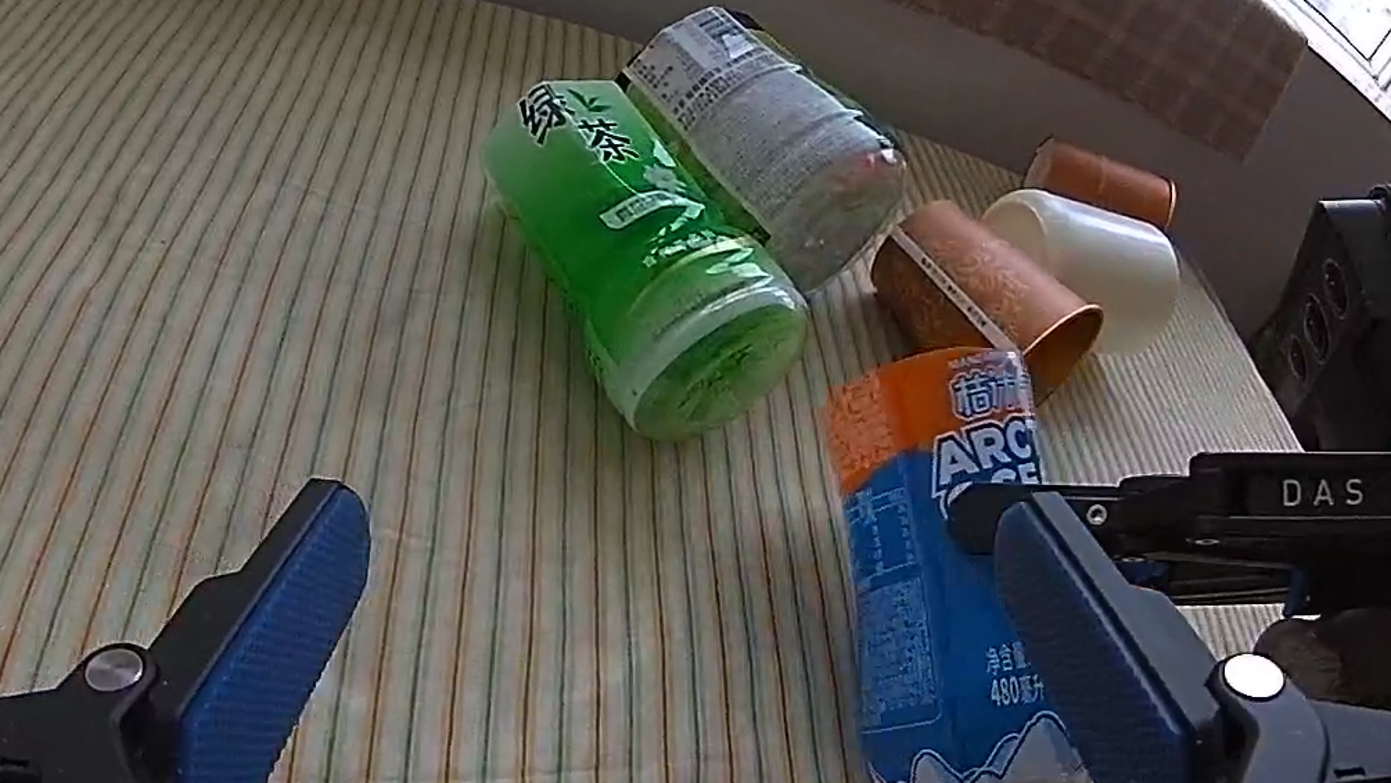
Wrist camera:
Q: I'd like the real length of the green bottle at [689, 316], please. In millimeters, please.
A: I'd put the green bottle at [689, 316] at 129 mm.
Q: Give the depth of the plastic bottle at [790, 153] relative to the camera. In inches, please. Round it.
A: 12 in.
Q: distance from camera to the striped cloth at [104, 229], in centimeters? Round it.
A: I'd estimate 24 cm.
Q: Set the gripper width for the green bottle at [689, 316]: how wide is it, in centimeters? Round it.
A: Best guess: 5 cm.
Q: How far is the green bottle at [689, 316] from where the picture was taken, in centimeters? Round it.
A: 24 cm, roughly.
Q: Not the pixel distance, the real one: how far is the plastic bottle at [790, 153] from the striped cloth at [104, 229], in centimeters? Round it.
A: Estimated: 24 cm.
